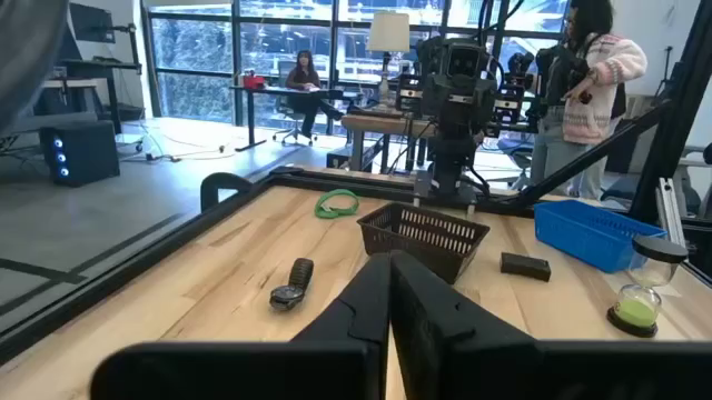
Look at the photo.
**Question:** Needed: the hand-frame displacement taking the fingertips to the black watch near (287, 295).
**Answer:** Along the gripper's own axes, the black watch near (287, 295) is offset from the fingertips by 3.4 in left, 6.6 in down and 9.1 in forward.

**Question:** Figure out whether the small hourglass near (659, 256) lies left or right of the hand.
**Answer:** To center on the small hourglass, the arm must translate right.

**Question:** Ignoring left-right and up-down, how far ahead of the fingers along the gripper's axis is the small hourglass?
**Answer:** The along-axis distance from the fingertips to the small hourglass works out to 9.3 in.

